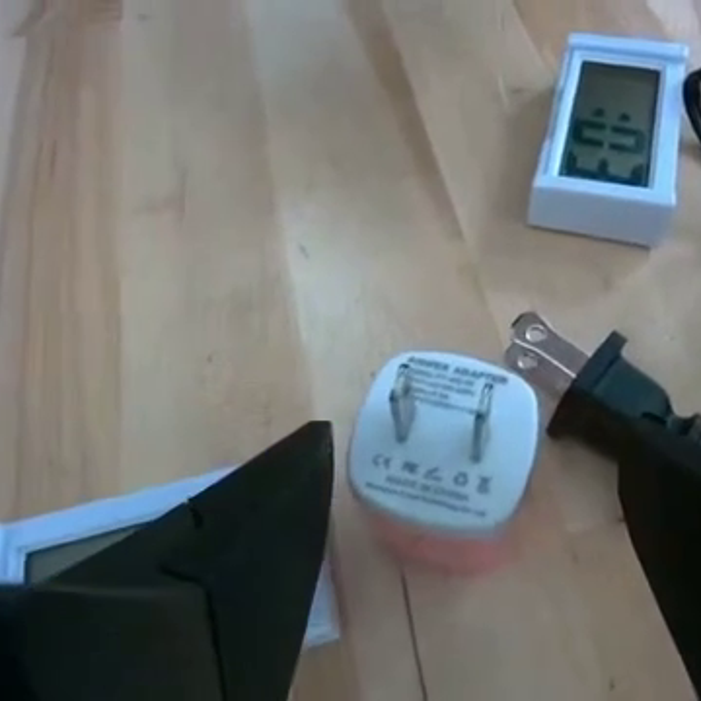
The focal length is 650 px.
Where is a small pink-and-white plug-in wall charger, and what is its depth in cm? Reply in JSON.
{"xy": [441, 464], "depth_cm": 10.3}
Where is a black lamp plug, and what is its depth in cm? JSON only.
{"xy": [608, 390], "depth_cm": 12.7}
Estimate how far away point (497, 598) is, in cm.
12.6
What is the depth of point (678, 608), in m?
0.088
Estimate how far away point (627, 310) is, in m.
0.158
